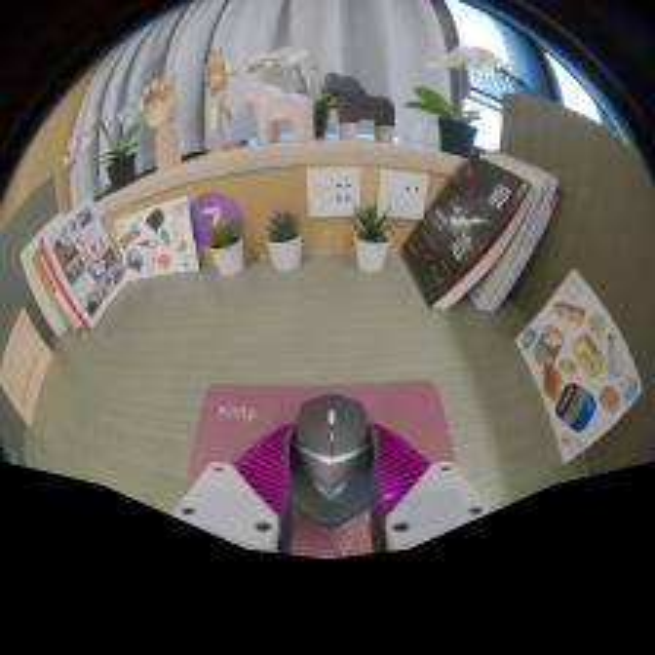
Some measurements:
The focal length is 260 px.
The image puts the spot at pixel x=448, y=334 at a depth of 32.5 centimetres.
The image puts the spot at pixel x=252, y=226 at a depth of 43.0 centimetres.
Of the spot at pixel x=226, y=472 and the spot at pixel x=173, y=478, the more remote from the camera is the spot at pixel x=173, y=478.
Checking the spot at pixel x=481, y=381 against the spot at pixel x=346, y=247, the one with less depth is the spot at pixel x=481, y=381.
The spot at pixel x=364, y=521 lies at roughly 17.0 centimetres from the camera.
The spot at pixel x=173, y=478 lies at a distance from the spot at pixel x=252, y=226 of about 41.6 centimetres.
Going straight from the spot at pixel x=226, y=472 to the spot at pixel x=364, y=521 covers 15.3 centimetres.
